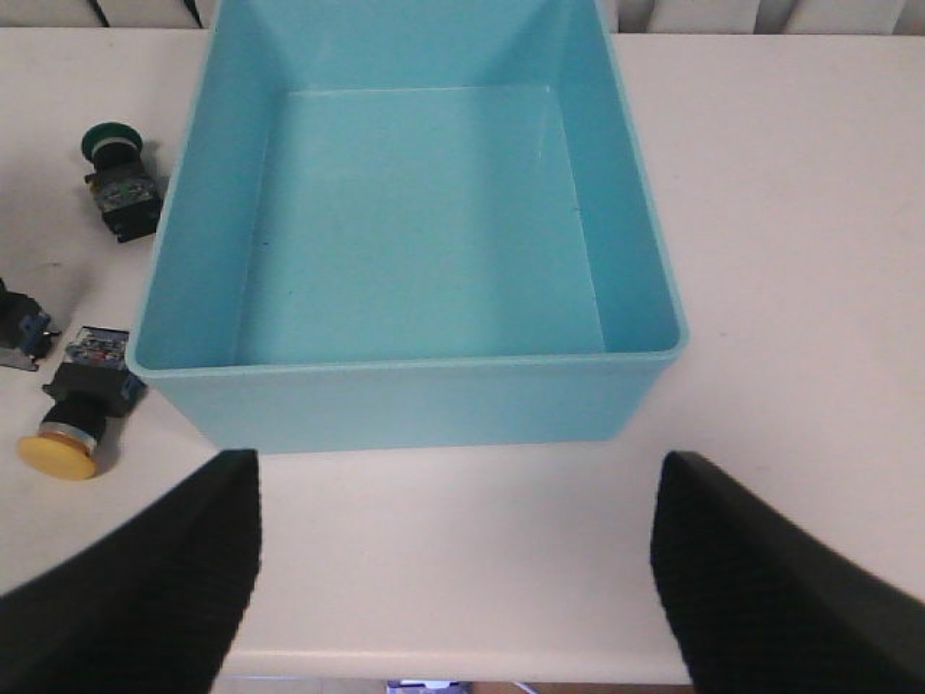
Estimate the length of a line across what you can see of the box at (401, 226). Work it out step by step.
Actual size ~ 23.6 cm
Edges: (161, 226), (656, 226)
Size in pixels = 656 - 161 = 495 px
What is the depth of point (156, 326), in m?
0.324
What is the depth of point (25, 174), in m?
0.504
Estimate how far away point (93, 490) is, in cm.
37.7
